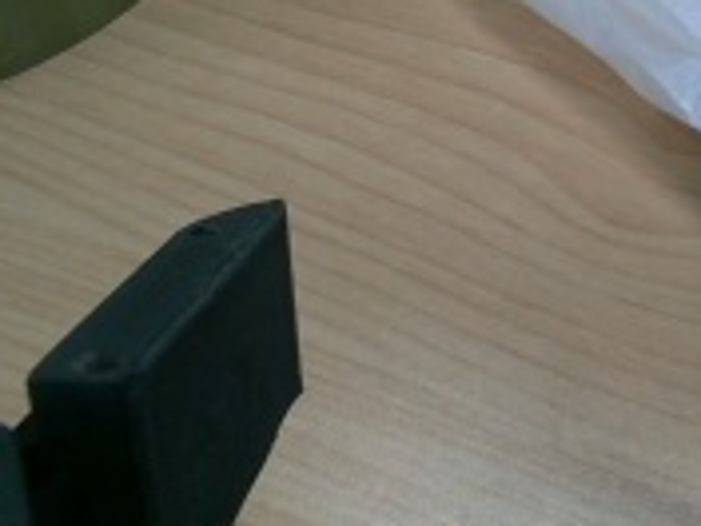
In camera coordinates, the spot at pixel x=483, y=125 has a depth of 184 mm.
In camera coordinates, the spot at pixel x=483, y=352 has a depth of 147 mm.
In camera coordinates, the spot at pixel x=21, y=324 has a depth of 166 mm.
In camera coordinates, the spot at pixel x=679, y=440 has a depth of 131 mm.
In camera coordinates, the spot at pixel x=177, y=440 has a depth of 75 mm.
In camera coordinates, the spot at pixel x=169, y=185 has a depth of 185 mm.
Between the spot at pixel x=21, y=324 and the spot at pixel x=483, y=352, the distance is 81 mm.
The z-distance from the camera to the spot at pixel x=280, y=492 is 137 mm.
